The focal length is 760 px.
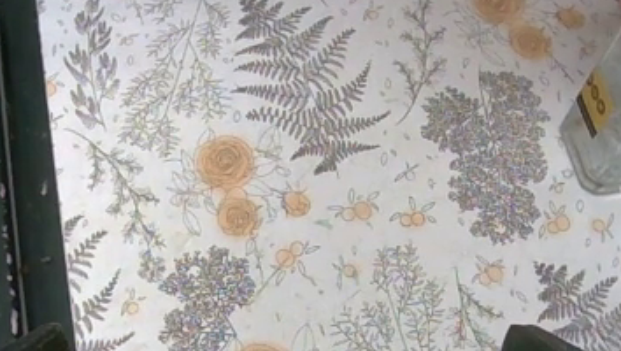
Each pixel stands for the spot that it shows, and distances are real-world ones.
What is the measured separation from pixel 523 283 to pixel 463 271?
39 millimetres

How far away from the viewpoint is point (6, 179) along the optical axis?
0.512 meters

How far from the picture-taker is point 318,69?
553 mm

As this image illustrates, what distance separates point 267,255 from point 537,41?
0.839ft

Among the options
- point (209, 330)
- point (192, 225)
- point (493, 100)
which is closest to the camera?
point (209, 330)

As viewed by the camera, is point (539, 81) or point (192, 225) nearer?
point (192, 225)

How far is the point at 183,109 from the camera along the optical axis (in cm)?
53.6

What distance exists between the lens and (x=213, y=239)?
0.495m

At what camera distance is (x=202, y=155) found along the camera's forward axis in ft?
1.710

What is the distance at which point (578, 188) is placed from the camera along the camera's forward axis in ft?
1.699

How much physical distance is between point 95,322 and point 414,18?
12.35 inches

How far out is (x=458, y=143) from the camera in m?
0.530

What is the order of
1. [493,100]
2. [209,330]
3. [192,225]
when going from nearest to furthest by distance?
[209,330] → [192,225] → [493,100]

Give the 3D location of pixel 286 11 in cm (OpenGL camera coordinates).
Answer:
(-1.8, 12.0, -57.4)

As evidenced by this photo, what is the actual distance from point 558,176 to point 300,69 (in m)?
0.194

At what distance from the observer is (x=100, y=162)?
517 mm

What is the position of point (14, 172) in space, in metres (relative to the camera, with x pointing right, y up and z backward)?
(-0.202, 0.001, -0.515)

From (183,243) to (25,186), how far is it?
0.117 m

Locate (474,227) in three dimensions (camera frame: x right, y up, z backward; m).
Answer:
(0.108, -0.035, -0.503)

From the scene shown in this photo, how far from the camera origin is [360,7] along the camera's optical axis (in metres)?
0.577

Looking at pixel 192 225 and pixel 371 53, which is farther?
pixel 371 53

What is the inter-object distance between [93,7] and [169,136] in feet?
0.404

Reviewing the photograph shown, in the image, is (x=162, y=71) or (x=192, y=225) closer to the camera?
(x=192, y=225)
